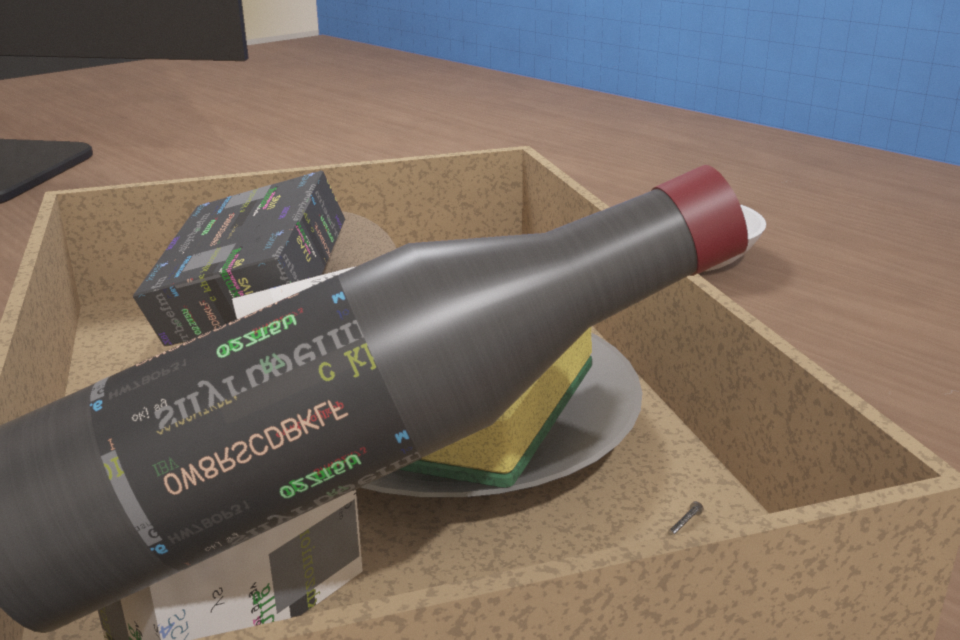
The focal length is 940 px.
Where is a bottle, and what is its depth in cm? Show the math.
Pixel: (320, 395)
Edge pixels: (314, 285), (399, 468)
Apparent size = sqrt((399 - 314)^2 + (468 - 285)^2) = 202 px
Physical size: about 5.8 cm
Distance = focal length * physical size / apparent size = 940 * 5.8 / 202 = 27.0 cm
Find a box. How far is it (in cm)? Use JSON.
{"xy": [239, 254], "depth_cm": 40.9}
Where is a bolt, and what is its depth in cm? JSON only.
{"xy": [693, 511], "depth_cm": 38.5}
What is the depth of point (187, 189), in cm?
57.0
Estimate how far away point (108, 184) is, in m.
0.81
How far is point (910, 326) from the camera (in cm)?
54.9
